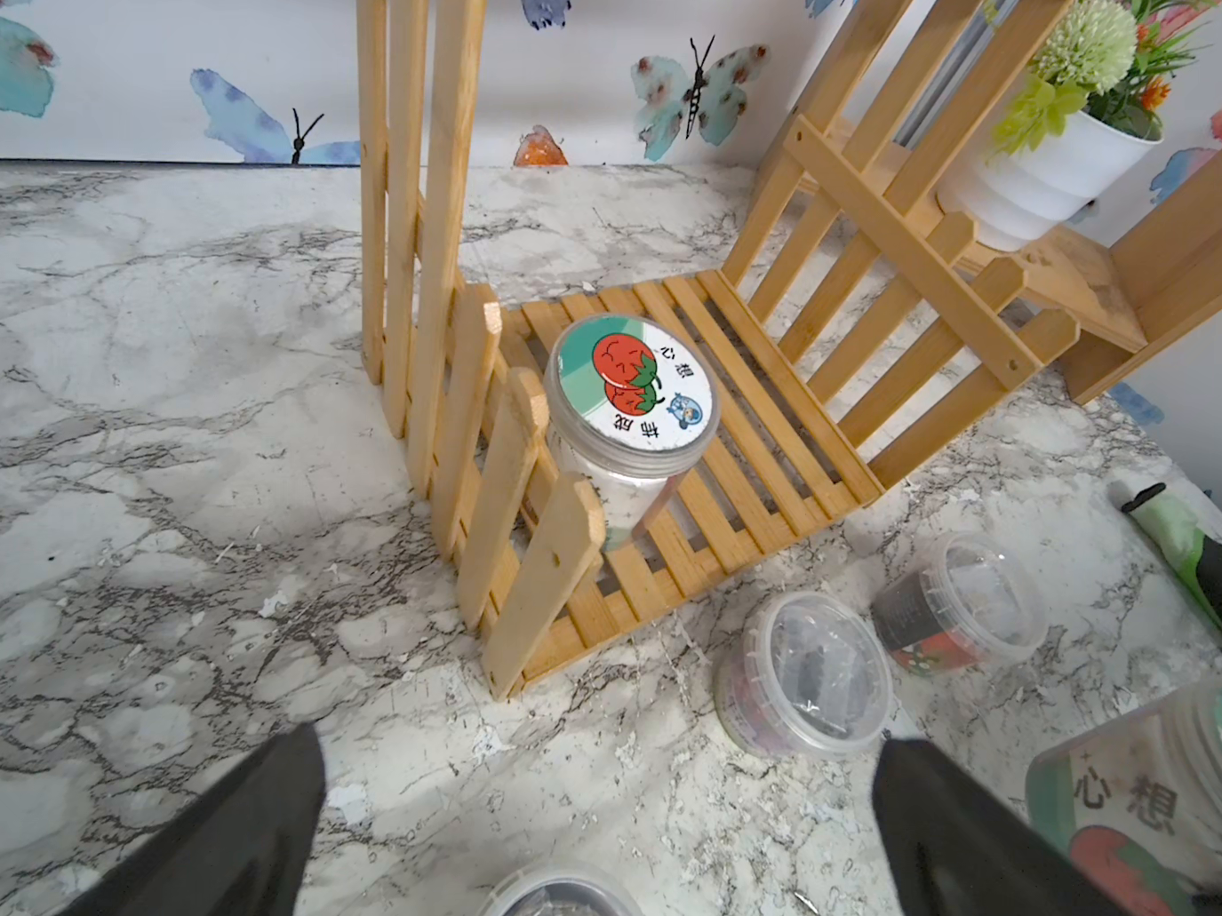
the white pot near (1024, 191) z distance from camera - 48 cm.
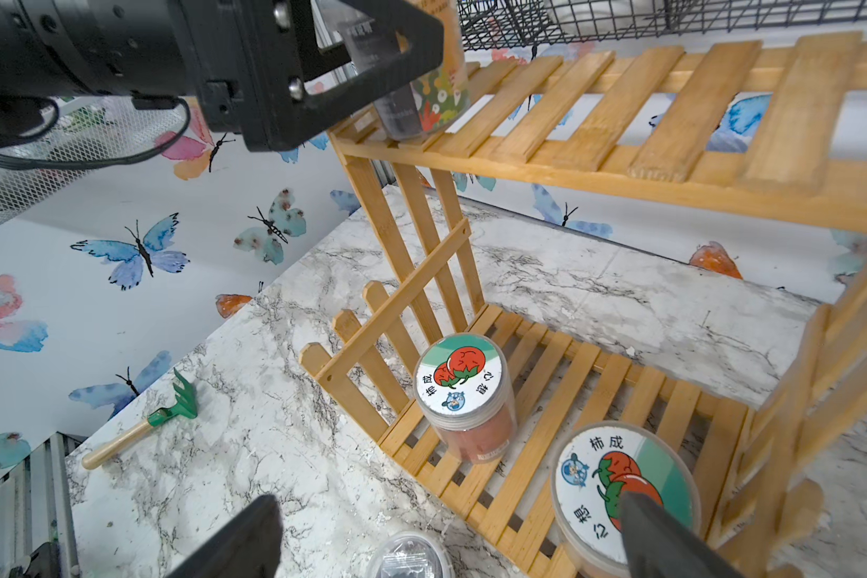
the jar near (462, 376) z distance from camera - 30 cm.
